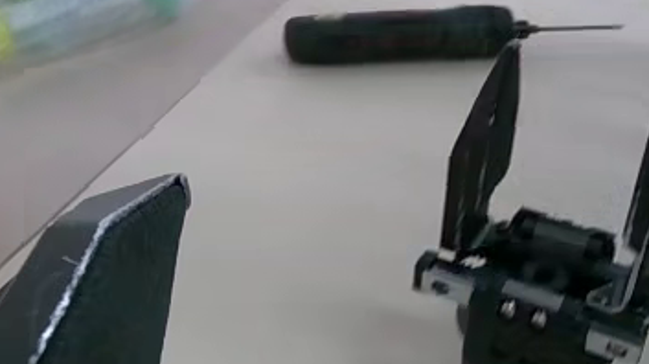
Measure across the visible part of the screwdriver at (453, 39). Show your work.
Physical size ≈ 3.8 cm
Edges: (452, 8), (455, 60)
Size in the image = √((455 - 452)² + (60 - 8)²) = 52 px
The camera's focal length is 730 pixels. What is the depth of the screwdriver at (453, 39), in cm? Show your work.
Distance = focal length × physical size / size in the image = 730 × 3.8 / 52 = 53.3 cm
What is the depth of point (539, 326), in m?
0.220
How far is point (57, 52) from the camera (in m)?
0.519
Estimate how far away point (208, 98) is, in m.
0.484
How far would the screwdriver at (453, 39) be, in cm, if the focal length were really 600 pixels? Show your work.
Distance = focal length × physical size / size in the image = 600 × 3.8 / 52 = 43.8 cm
